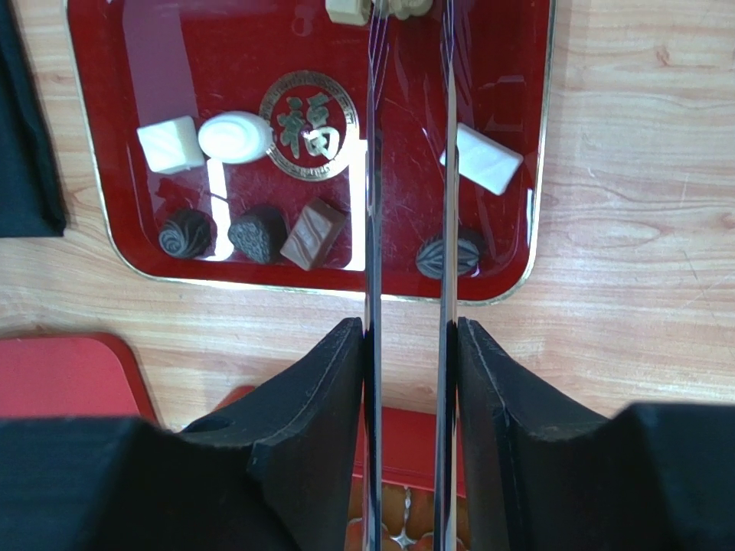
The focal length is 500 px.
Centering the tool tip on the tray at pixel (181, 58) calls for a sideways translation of 120 mm to the left.
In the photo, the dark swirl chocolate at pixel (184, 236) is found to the left of the gripper.
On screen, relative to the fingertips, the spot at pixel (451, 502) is lower.
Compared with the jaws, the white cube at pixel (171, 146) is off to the left.
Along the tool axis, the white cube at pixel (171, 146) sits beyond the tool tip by 140 mm.
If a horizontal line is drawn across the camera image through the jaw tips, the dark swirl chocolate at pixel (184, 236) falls above it.
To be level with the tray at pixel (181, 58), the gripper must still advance 172 mm.
